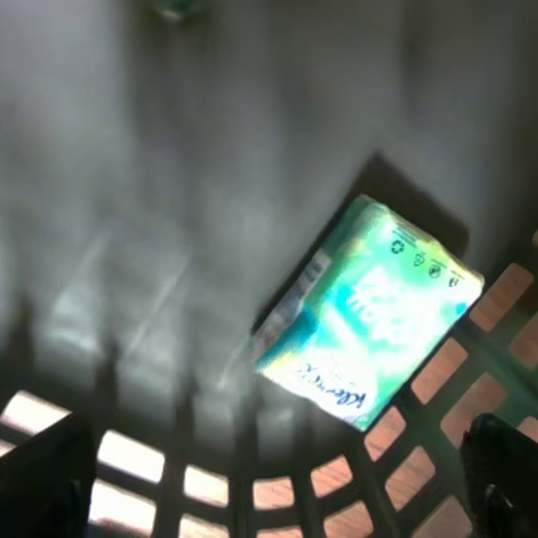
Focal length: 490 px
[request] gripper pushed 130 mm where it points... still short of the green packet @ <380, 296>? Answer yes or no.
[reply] no
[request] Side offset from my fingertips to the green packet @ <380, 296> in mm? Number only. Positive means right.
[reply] 36
